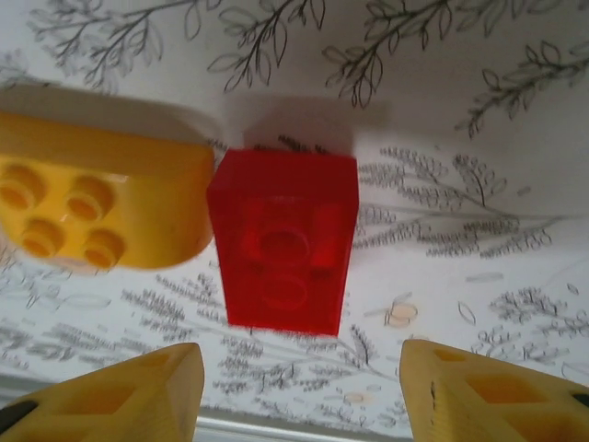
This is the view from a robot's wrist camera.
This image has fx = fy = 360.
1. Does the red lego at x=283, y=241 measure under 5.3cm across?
yes
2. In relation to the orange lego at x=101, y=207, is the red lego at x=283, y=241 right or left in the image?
right
